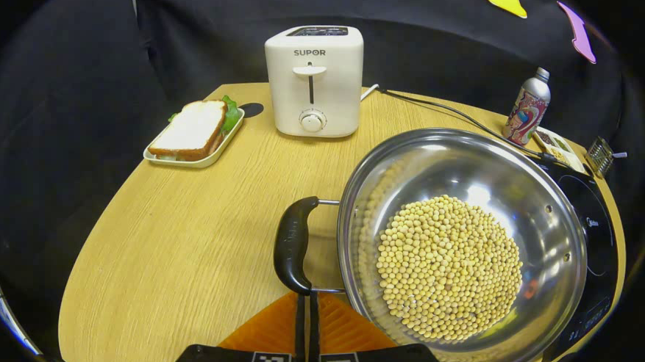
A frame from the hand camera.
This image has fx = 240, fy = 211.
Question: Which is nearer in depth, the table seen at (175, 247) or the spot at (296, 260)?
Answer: Looks like the spot at (296, 260).

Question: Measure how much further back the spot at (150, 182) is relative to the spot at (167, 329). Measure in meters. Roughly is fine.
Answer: That's about 0.12 meters.

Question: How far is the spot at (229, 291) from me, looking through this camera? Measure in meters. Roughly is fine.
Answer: The depth is 0.17 meters.

